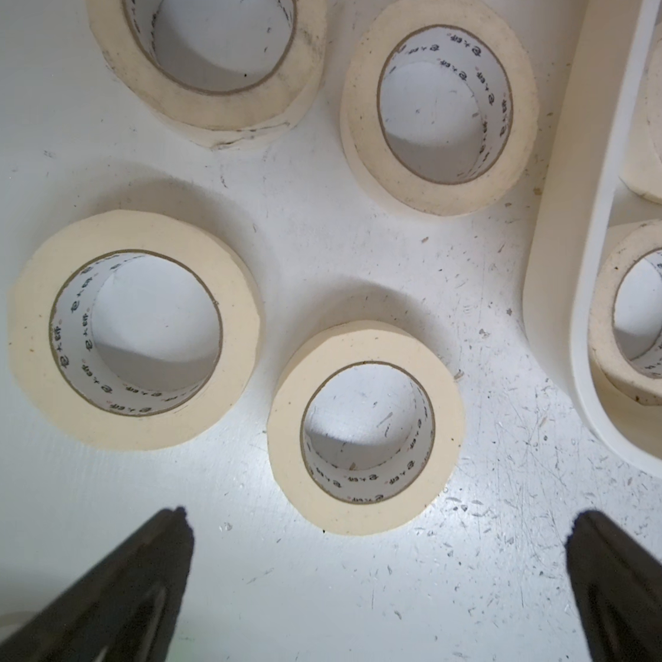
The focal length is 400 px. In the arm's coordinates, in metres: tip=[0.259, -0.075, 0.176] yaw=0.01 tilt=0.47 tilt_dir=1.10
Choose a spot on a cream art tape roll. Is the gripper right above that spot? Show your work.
Cream art tape roll: pixel (117, 415)
Going straight down, the gripper lands at: (328, 388)
Offset right in the picture ≈ -0.107 m
Offset up in the picture ≈ -0.008 m
Picture right, in the arm's axes = (cos(yaw), sin(yaw)) = (cos(0.01), sin(0.01)) = (1.000, 0.010)
Picture up, in the arm's axes = (-sin(yaw), cos(yaw)) = (-0.010, 1.000)
Move = offset right × picture right + offset up × picture up = -0.107 × (1.000, 0.010) + (-0.008) × (-0.010, 1.000) = (-0.107, -0.009) m
Goal = tip + move = (0.259, -0.075) + (-0.107, -0.009) = (0.152, -0.084) m
Length of the move = √((-0.107)² + (-0.009)²) = 0.107 m
Lined up (within 0.02 m)? 0.107 ≥ 0.02, so no
